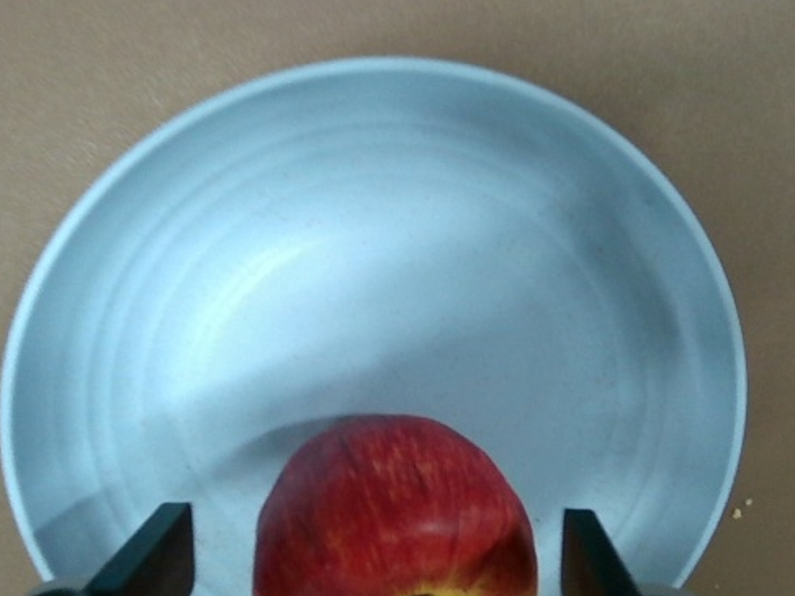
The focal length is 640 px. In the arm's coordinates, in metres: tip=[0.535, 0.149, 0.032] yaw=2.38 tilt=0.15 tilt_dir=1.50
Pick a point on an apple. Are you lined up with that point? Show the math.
Apple: at (396, 554)
Spot straight below the gripper: (379, 546)
Offset right in the picture ~ 0.004 m
Offset up in the picture ~ 0.016 m
Picture right, in the arm's axes = (cos(yaw), sin(yaw)) = (cos(2.38), sin(2.38)) = (-0.724, 0.690)
Picture up, in the arm's axes = (-sin(yaw), cos(yaw)) = (-0.690, -0.724)
Move = offset right * picture right + offset up * picture up = 0.004 * (-0.724, 0.690) + 0.016 * (-0.690, -0.724) = (-0.014, -0.009) m
Goal = tip + move = (0.535, 0.149) + (-0.014, -0.009) = (0.521, 0.140) m
Length of the move = sqrt((-0.014)**2 + (-0.009)**2) = 0.017 m
Lined up (within 0.02 m)? 0.017 < 0.02, so yes
